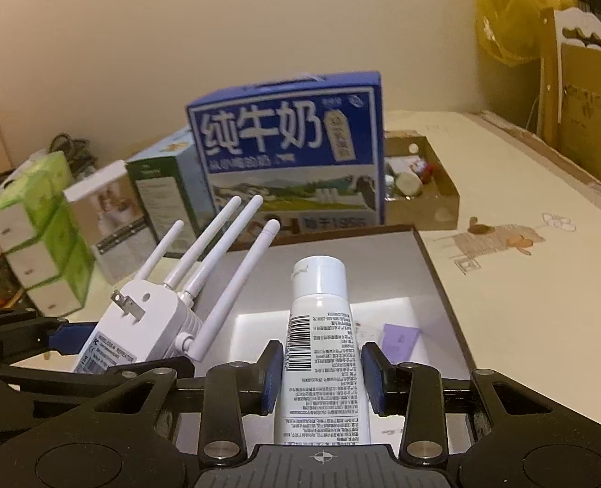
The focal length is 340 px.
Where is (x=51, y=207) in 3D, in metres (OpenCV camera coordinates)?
(-0.462, -0.076, 0.518)

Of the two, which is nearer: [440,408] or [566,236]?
[440,408]

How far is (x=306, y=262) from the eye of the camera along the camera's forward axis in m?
0.16

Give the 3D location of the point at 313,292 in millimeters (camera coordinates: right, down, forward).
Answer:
(6, 21, 147)

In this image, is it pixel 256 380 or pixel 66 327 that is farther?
pixel 66 327

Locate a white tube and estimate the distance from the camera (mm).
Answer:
(321, 354), 129 mm

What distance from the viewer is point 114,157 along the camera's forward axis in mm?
1144

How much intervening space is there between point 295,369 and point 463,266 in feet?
1.44

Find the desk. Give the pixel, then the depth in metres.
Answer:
(532, 299), 0.407 metres

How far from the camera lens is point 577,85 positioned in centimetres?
66.1

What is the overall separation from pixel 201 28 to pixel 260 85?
0.83 m

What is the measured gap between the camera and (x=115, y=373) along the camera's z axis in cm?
12.6

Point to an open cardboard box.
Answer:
(439,280)

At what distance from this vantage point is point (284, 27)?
3.254ft

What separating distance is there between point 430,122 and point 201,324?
1104 mm

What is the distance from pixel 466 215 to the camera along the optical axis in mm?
595

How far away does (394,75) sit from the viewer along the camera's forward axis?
3.607 ft

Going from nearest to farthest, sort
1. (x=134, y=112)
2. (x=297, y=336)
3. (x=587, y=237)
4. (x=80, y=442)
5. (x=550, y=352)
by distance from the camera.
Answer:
(x=80, y=442)
(x=297, y=336)
(x=550, y=352)
(x=587, y=237)
(x=134, y=112)

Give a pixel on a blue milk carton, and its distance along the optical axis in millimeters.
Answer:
(291, 151), 387 millimeters

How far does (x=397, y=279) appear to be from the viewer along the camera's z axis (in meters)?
0.43

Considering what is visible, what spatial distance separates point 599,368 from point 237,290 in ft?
1.43

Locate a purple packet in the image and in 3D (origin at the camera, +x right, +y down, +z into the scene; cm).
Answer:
(400, 339), at (11.6, 11.0, 38.0)
